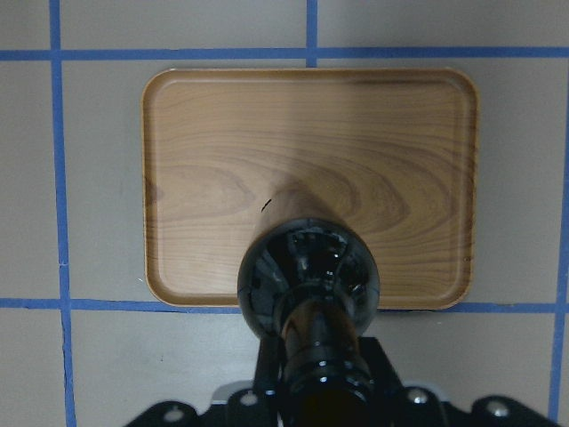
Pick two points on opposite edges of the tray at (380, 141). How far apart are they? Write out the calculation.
Physical span ≈ 31.3 cm
Opposite edges: (144, 189), (474, 189)
Span in pixels = 474 - 144 = 330 px
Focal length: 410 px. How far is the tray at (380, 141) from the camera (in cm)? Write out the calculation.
Distance = focal length * physical span / span in pixels = 410 * 31.3 / 330 = 38.9 cm
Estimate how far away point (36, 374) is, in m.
0.416
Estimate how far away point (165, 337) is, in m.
0.409
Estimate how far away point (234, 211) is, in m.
0.394
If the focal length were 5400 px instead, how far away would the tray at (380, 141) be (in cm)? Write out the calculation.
Distance = focal length * physical span / span in pixels = 5400 * 31.3 / 330 = 512.2 cm
